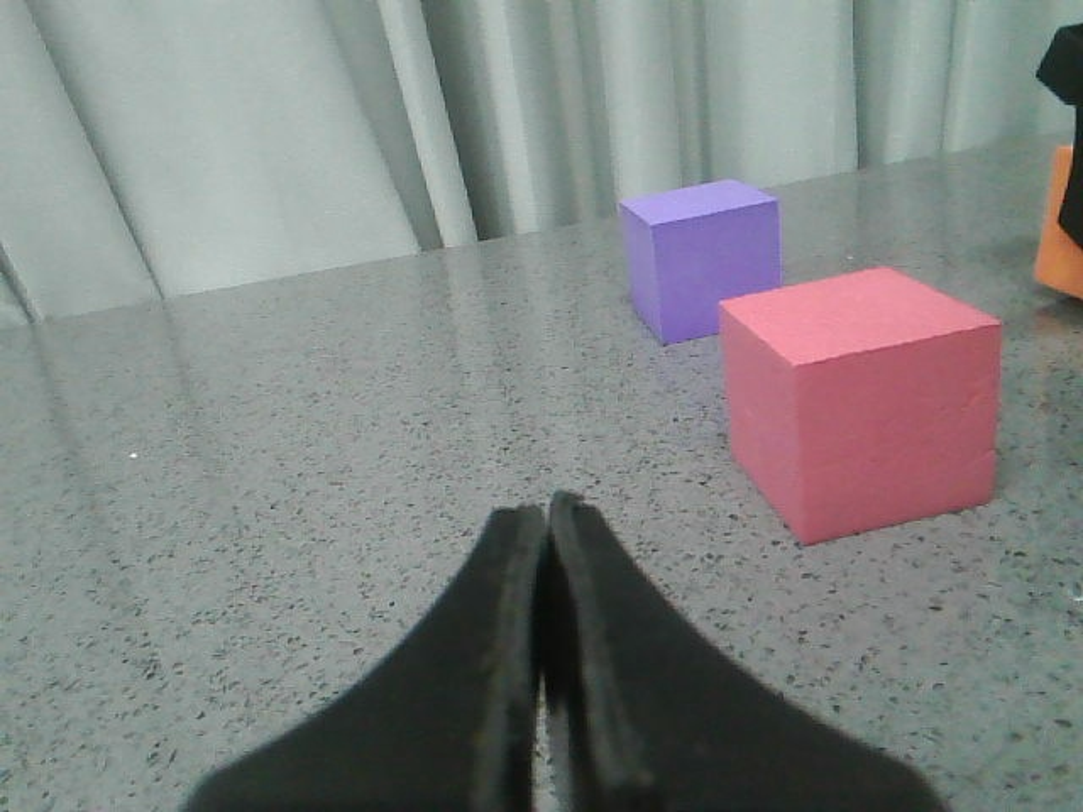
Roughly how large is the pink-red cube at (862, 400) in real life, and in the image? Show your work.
Actual size ≈ 8.3 cm
Endpoints: (730, 429), (998, 372)
Apparent size = √((998 - 730)² + (429 - 372)²) = 274 px
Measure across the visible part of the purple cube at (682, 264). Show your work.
Actual size ≈ 7.5 cm
Endpoints: (630, 274), (778, 246)
Apparent size = √((778 - 630)² + (274 - 246)²) = 151 px
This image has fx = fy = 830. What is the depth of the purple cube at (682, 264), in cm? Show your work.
Depth = focal length × actual size / apparent size = 830 × 7.5 / 151 = 41.2 cm
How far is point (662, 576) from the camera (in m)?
0.24
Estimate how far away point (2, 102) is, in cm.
54.8
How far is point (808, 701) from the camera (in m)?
0.19
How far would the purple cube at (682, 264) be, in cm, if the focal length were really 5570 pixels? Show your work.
Depth = focal length × actual size / apparent size = 5570 × 7.5 / 151 = 276.7 cm
